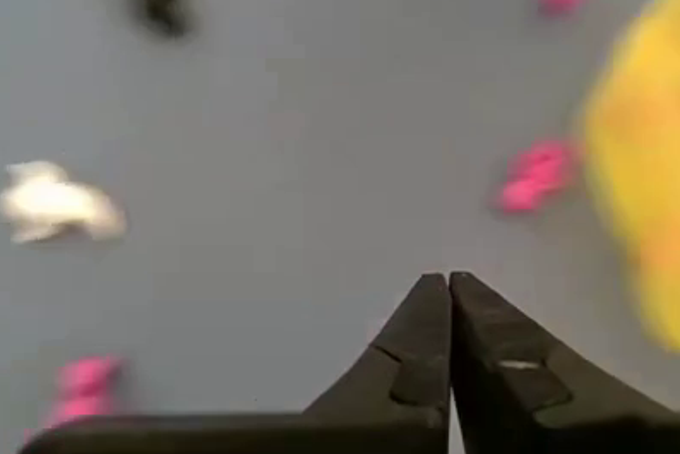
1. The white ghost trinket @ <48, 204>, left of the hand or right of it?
Left
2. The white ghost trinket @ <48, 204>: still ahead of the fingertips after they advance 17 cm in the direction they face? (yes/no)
No
